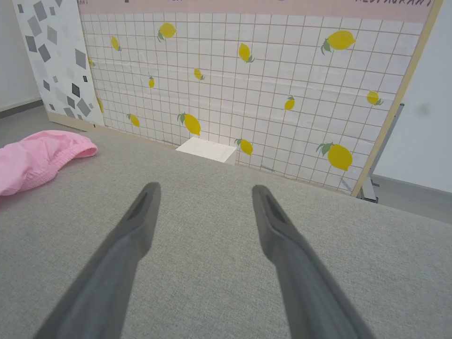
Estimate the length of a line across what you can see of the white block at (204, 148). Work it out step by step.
Real span ≈ 21.4 cm
Opposite edges: (183, 143), (233, 156)
Span in the image = √((233 - 183)² + (156 - 143)²) = 52 px
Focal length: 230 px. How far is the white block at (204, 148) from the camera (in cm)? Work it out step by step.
Distance from the camera = focal length × real span / span in the image = 230 × 21.4 / 52 = 94.7 cm
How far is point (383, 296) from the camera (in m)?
0.23
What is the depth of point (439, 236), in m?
0.29
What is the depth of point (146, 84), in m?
0.98
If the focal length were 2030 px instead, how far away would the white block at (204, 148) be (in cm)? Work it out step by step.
Distance from the camera = focal length × real span / span in the image = 2030 × 21.4 / 52 = 835.4 cm
